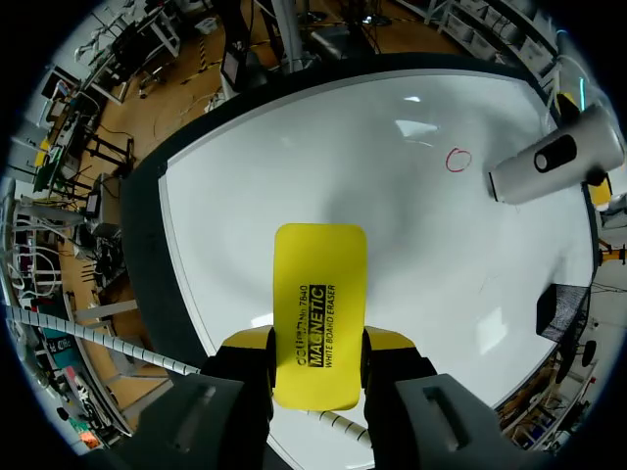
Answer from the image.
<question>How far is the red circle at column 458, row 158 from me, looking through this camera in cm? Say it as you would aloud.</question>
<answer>Twenty centimetres.</answer>
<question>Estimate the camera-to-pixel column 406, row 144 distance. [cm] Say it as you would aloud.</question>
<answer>Twenty-one centimetres.</answer>
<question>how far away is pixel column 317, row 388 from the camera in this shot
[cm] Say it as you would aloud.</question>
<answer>Eight centimetres.</answer>
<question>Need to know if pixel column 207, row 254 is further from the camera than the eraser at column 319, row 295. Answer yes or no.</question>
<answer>Yes.</answer>
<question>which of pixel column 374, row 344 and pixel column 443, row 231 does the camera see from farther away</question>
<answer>Pixel column 443, row 231.</answer>
